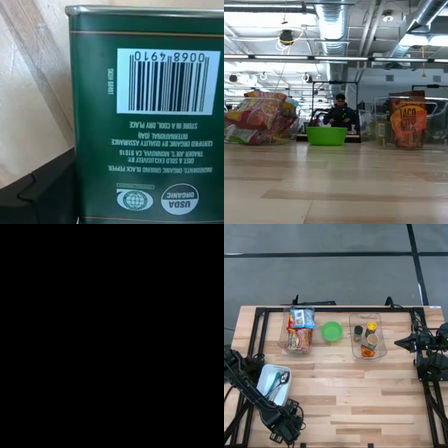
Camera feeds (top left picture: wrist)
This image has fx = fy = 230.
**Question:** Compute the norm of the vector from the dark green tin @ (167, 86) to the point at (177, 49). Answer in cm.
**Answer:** 1.1

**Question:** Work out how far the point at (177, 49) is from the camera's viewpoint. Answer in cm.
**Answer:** 6.2

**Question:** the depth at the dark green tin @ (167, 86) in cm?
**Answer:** 6.5

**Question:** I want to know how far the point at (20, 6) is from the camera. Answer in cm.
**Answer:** 9.1

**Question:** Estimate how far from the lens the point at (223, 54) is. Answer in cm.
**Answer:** 6.1

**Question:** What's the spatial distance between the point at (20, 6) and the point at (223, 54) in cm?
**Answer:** 7.6

